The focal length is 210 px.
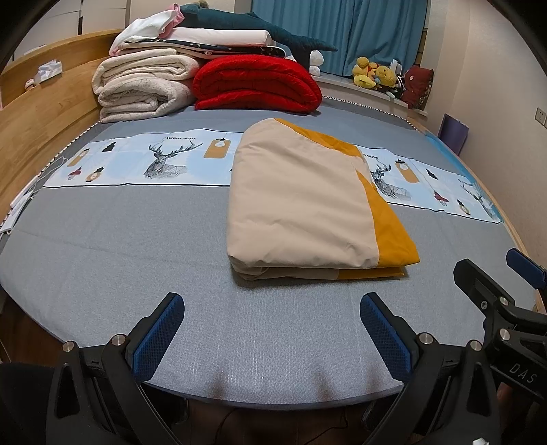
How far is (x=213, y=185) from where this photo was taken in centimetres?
44.3

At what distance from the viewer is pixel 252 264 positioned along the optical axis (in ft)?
0.819

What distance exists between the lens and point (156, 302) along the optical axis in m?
0.259

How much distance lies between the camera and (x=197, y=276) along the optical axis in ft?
0.968

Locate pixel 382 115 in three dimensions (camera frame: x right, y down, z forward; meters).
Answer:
(0.745, -0.787, 1.120)

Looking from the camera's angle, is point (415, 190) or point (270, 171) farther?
point (415, 190)

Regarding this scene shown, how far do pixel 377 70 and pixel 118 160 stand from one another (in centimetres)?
165.7

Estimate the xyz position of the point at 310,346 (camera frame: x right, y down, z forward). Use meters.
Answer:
(0.049, 0.146, 0.240)

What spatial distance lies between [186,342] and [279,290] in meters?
0.148

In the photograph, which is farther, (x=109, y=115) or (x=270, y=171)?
(x=109, y=115)

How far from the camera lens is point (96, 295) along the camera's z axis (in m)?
0.243

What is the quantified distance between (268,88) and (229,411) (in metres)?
1.007

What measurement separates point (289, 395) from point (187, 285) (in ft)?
0.672

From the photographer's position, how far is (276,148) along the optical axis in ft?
1.267

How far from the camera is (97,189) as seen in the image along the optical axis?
1.352 feet

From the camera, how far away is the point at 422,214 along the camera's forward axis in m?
0.448

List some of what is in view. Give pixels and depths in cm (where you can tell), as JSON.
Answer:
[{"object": "folded garment", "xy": [301, 205], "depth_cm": 30.5}, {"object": "wooden headboard", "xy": [37, 113]}, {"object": "pale blue printed runner", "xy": [143, 160], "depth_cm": 50.2}, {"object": "dark teal plush shark", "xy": [242, 22]}, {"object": "grey bed", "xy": [119, 253], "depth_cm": 30.2}]

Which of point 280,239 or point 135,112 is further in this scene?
point 135,112
